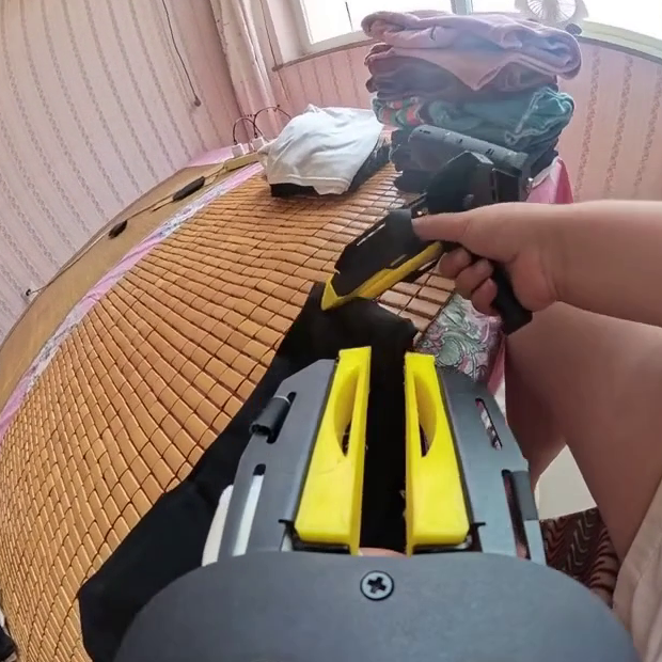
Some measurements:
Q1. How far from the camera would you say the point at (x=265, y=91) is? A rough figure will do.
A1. about 166 centimeters

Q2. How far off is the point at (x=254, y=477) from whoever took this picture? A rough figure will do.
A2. about 7 centimeters

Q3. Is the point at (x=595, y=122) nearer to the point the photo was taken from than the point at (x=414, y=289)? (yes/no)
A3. no

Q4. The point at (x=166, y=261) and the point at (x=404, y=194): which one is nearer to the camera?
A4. the point at (x=404, y=194)

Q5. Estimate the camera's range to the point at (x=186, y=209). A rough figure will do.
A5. about 106 centimeters

